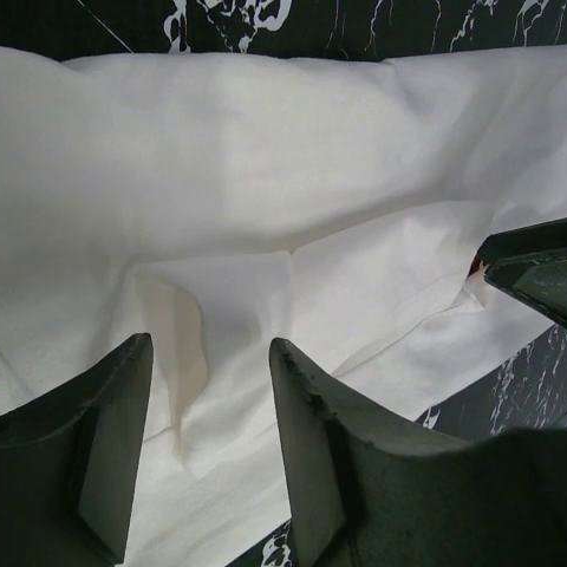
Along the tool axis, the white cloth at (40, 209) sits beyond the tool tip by 1.5 centimeters.
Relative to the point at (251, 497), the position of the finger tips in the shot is higher.
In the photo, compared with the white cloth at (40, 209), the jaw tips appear lower.
